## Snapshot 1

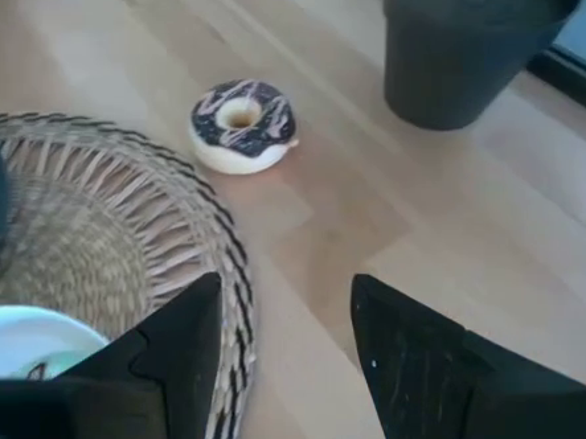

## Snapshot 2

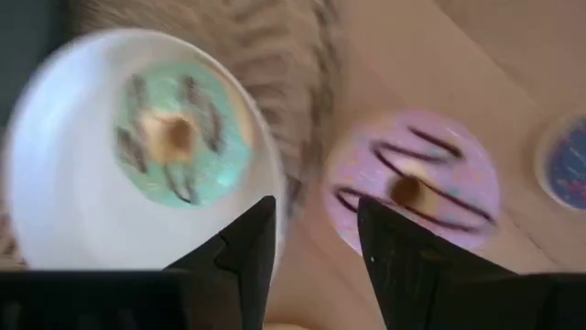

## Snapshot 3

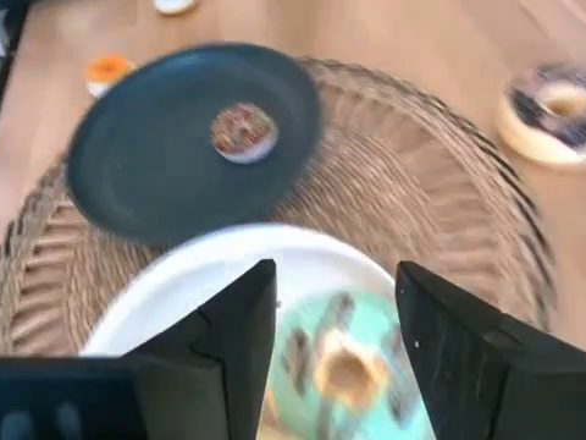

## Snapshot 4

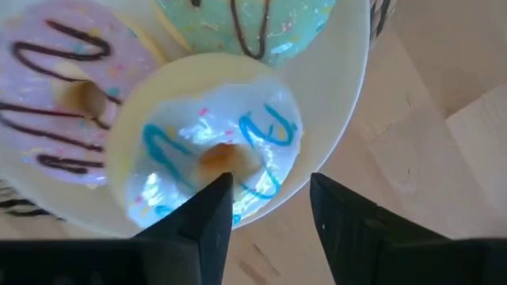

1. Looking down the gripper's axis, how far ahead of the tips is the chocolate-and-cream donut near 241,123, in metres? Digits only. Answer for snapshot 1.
0.232
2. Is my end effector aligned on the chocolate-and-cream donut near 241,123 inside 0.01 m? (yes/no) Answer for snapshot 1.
No.
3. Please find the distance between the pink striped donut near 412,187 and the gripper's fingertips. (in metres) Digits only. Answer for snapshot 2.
0.081
